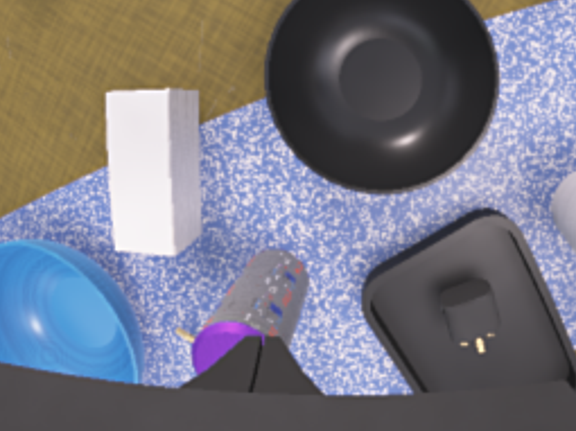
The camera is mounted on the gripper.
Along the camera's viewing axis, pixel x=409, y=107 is 323 mm out.
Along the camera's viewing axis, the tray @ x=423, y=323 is 364 mm out.
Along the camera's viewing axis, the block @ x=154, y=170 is 308 mm out.
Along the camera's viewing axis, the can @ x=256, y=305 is 269 mm out.
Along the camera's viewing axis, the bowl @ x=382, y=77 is 321 mm out.
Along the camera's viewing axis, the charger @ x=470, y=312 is 317 mm out.
